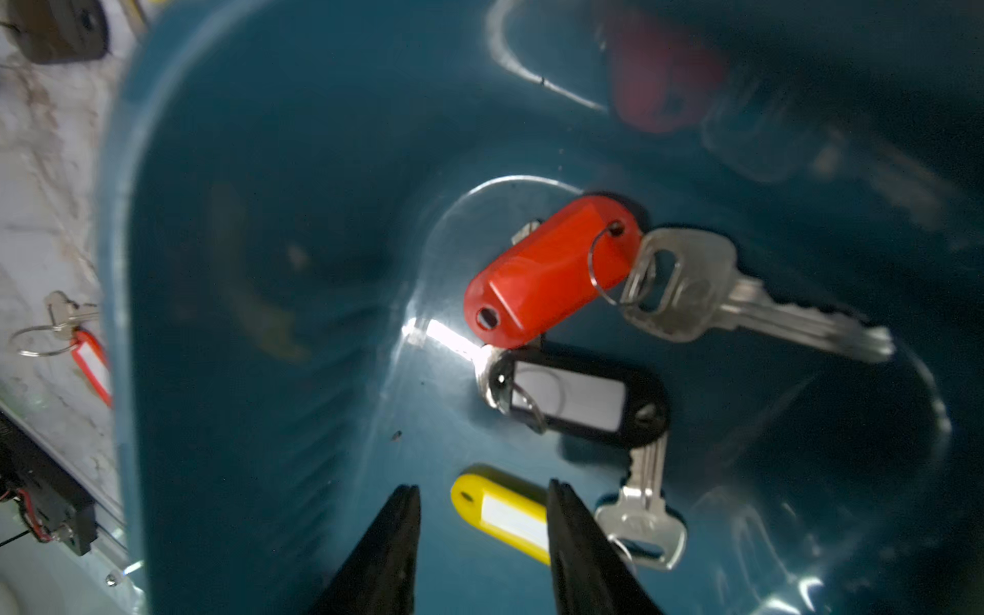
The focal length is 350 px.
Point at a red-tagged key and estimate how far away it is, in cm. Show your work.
Position in the image: (534, 287)
Edges: (471, 328), (632, 216)
Size in the image = √((632 − 471)² + (328 − 216)²) = 196 px
Physical size ≈ 4.7 cm
Depth = focal length × physical size ÷ size in the image = 350 × 4.7 ÷ 196 = 8.4 cm
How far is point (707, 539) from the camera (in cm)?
9.3
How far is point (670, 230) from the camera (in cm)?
7.7
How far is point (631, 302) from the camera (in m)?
0.081
